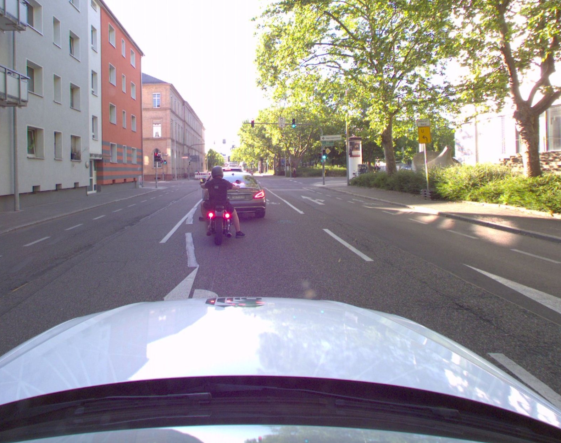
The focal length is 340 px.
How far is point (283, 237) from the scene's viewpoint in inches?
304

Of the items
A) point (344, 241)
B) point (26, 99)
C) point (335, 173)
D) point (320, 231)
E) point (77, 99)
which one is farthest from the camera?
point (335, 173)

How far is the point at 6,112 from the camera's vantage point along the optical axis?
11084 millimetres

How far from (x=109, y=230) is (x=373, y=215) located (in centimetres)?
799

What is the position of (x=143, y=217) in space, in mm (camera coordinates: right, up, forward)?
(-4681, 129, 11276)

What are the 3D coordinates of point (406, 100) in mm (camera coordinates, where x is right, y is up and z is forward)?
(7463, 7284, 21214)

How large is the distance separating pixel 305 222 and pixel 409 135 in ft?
66.1

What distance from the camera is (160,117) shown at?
148 feet

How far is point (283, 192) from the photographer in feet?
73.2

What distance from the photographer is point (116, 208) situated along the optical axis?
46.2 feet

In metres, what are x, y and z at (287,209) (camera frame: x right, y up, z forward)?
(0.19, 0.48, 12.93)

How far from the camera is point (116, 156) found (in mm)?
22985

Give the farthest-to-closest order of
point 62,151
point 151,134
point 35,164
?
point 151,134
point 62,151
point 35,164

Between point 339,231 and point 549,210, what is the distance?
255 inches

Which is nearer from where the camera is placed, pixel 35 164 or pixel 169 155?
pixel 35 164

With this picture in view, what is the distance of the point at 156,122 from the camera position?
45.2 m

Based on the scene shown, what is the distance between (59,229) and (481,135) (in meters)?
28.4

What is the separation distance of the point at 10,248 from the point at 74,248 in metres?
1.50

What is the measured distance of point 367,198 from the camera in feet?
60.2

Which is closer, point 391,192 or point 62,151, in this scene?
point 62,151

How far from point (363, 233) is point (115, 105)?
21.1m

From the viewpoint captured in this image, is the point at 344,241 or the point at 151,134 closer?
the point at 344,241

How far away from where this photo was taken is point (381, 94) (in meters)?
18.7
